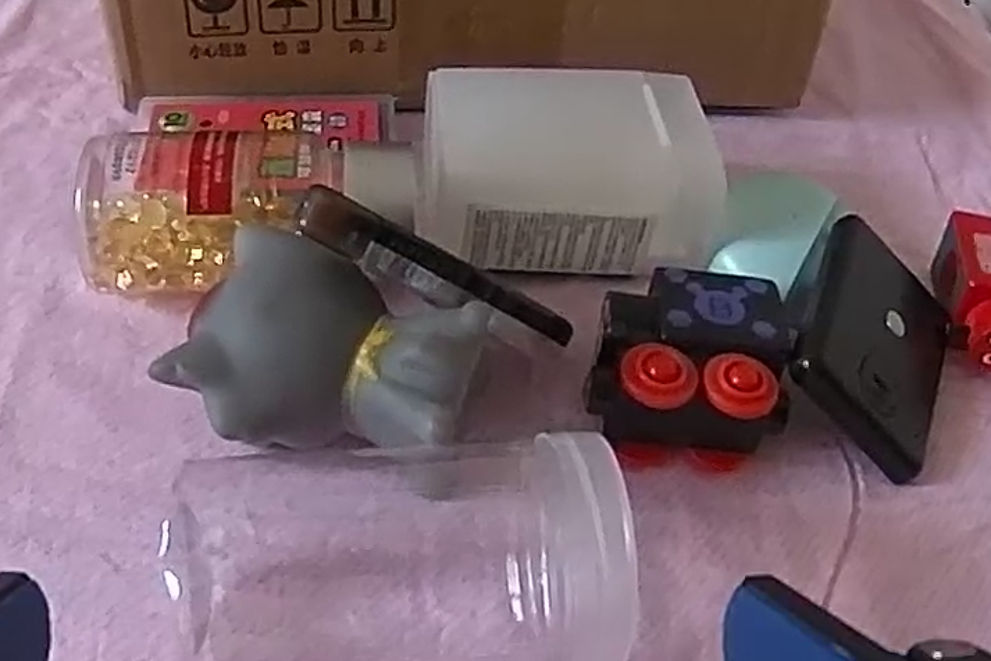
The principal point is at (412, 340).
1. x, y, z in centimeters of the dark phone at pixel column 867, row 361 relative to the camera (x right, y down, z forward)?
(12.7, 0.6, 25.4)
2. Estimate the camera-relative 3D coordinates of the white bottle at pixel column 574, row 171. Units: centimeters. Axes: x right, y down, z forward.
(5.1, -4.6, 27.9)
